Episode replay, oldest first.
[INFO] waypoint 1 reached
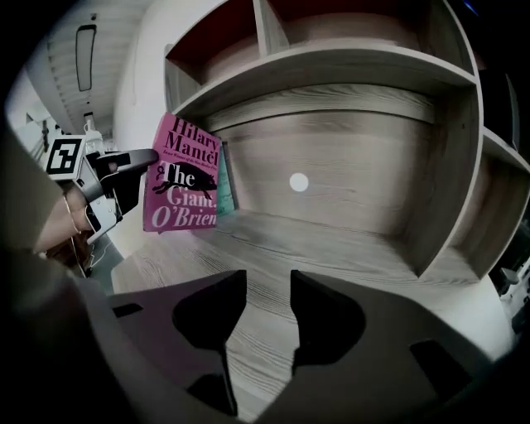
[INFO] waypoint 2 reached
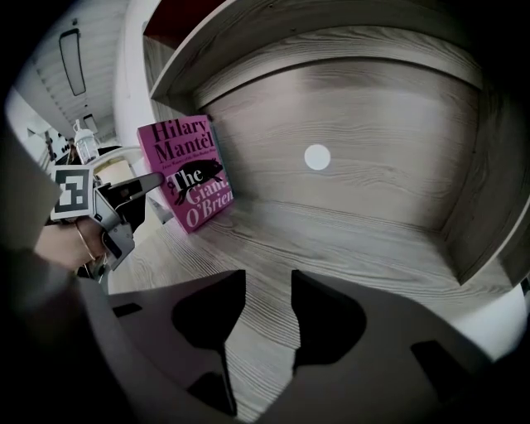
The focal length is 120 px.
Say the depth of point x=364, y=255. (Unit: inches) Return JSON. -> {"estimate_in": 6.1}
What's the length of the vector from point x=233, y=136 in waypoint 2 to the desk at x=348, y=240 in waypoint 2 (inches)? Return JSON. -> {"estimate_in": 13.1}
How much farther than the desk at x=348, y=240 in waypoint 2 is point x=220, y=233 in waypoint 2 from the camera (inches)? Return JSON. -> {"estimate_in": 2.5}
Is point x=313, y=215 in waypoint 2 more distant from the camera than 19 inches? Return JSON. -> {"estimate": false}
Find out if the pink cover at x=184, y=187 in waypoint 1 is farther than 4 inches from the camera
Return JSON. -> {"estimate": true}
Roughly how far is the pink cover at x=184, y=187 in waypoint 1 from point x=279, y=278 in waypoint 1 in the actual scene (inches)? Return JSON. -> {"estimate_in": 10.7}
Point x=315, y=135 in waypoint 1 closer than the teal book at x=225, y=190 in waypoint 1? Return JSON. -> {"estimate": true}
